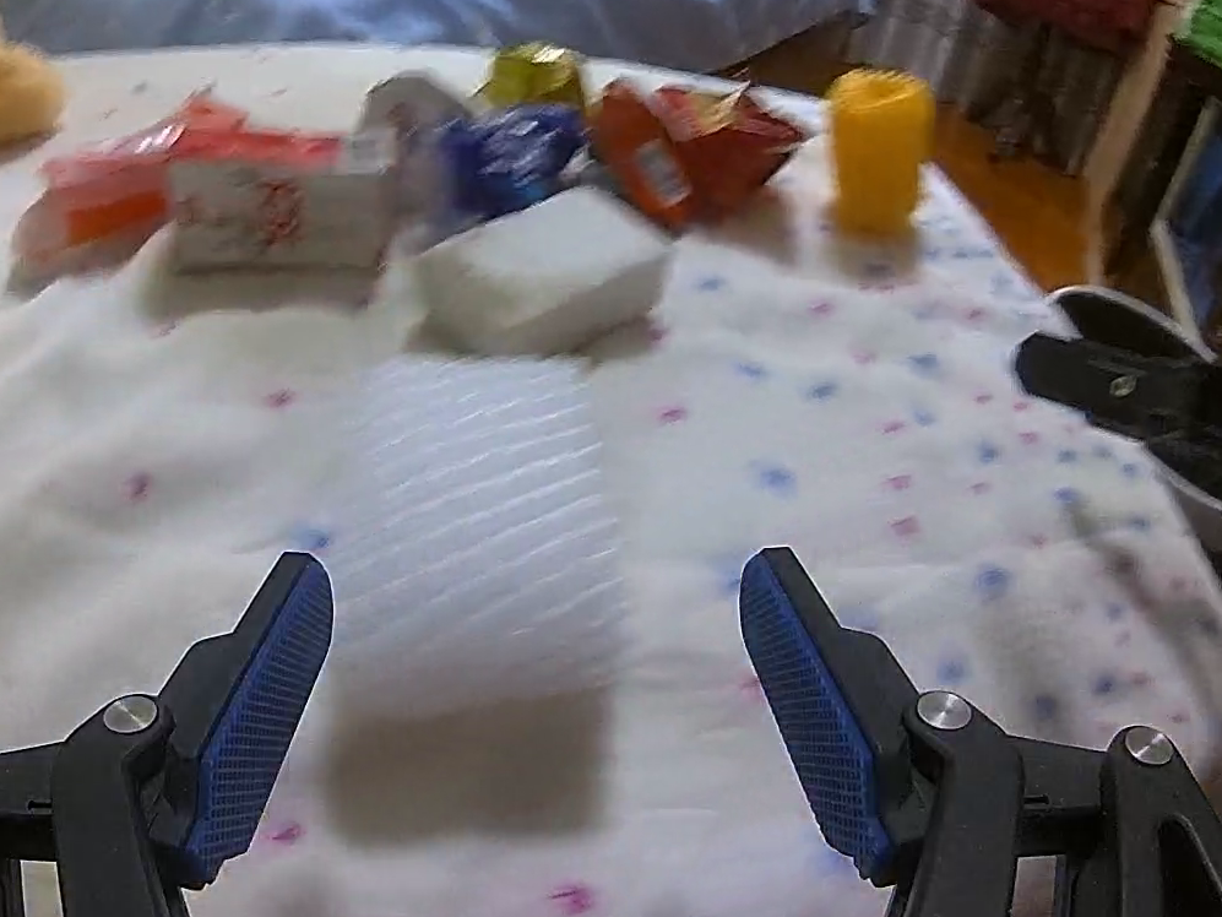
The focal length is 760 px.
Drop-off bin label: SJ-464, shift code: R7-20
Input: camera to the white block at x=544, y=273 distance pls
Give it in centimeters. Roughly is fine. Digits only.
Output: 27
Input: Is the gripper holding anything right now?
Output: No, the jaws are open with nothing clamped between them.
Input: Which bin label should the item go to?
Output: It should go to bin SJ-464.
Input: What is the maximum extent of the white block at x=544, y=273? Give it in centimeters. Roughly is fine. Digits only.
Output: 10
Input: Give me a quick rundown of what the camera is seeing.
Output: An open gripper with blue textured pads is over a bed or table covered in a white cloth with pink and blue spots. A ridged white object sits ahead of the jaws, with a white box, colorful shiny packets and a yellow cylinder further back. The shot has some motion blur.
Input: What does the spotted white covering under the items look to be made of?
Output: It looks like soft fabric.
